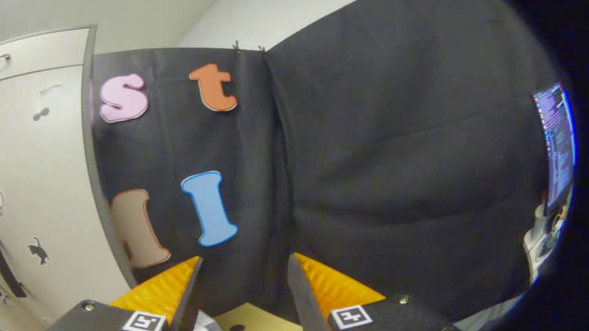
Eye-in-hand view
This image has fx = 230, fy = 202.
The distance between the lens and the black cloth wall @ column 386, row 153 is 30.7in.
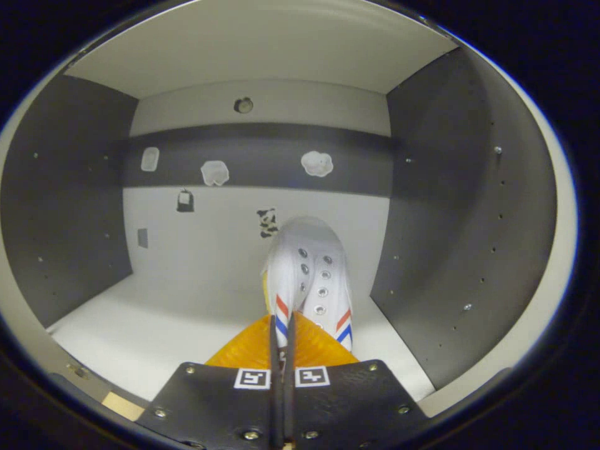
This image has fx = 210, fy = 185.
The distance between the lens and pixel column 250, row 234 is 12.5in.
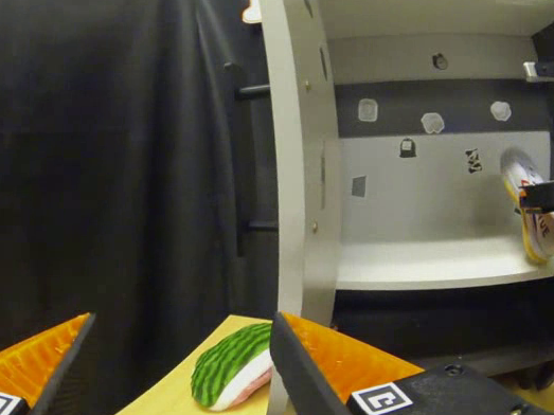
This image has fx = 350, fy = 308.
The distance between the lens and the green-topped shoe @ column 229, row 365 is 21.6in.
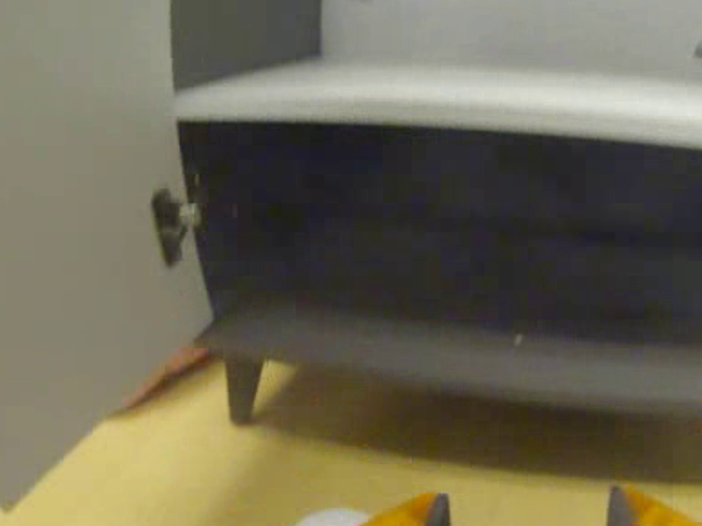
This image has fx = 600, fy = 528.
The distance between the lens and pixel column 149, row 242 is 15.4in.
